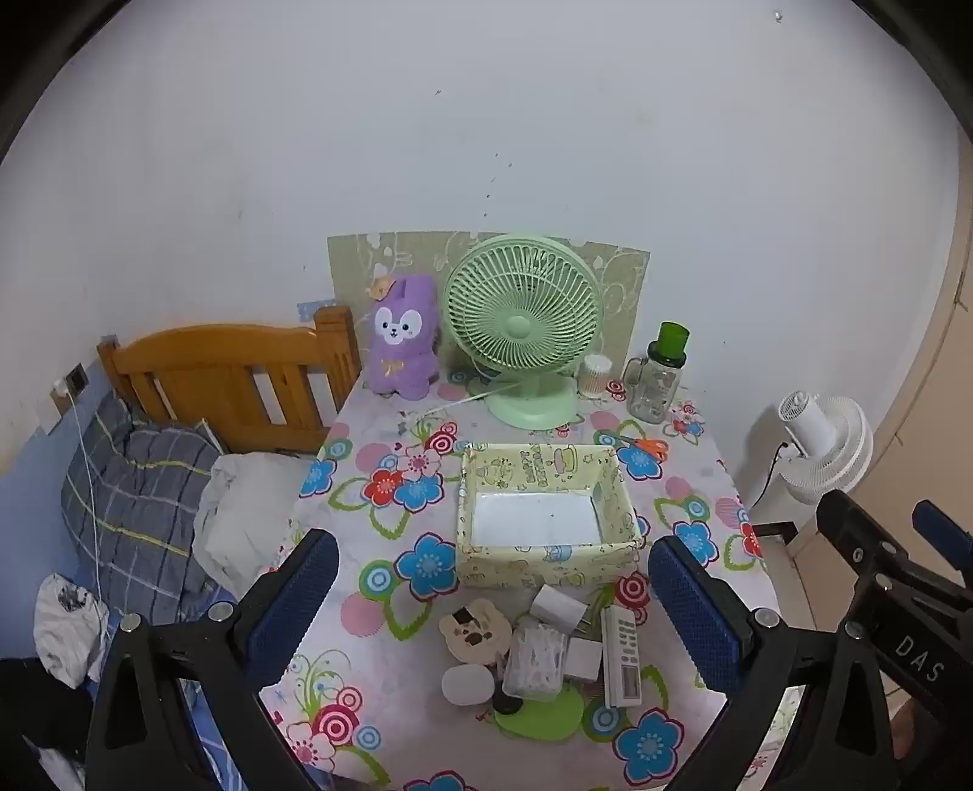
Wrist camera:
the white remote at (623, 676) distance from the purple plush rabbit at (403, 366) - 581 mm
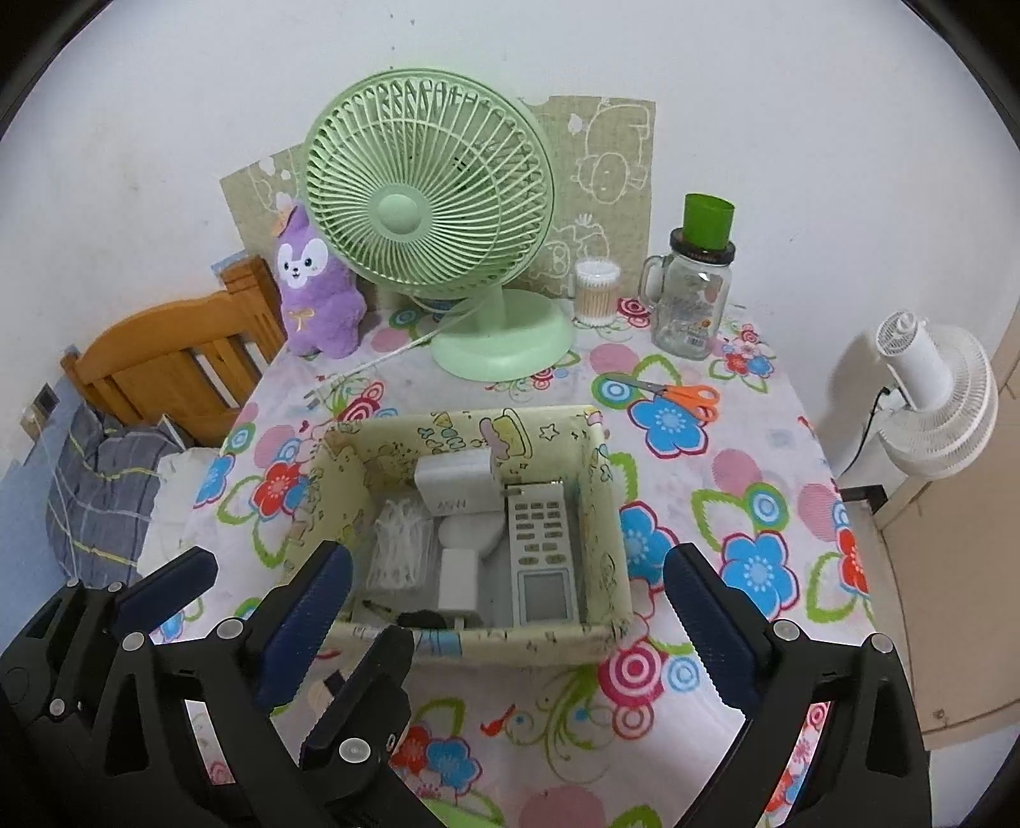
the green desk fan at (430, 185) distance from the purple plush at (324, 306) - 283 mm
